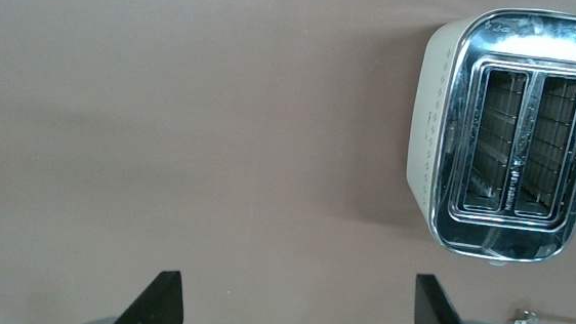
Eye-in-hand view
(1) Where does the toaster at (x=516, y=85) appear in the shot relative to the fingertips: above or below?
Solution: The toaster at (x=516, y=85) appears above the fingertips in the shot.
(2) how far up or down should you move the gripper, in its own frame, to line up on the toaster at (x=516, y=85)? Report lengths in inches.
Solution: The gripper should go 3.3in up.
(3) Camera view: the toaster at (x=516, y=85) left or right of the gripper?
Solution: Right.
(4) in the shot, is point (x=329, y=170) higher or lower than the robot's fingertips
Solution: Point (x=329, y=170) is higher in the shot.
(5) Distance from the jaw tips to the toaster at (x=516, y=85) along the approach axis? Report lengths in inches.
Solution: 8.8in more.
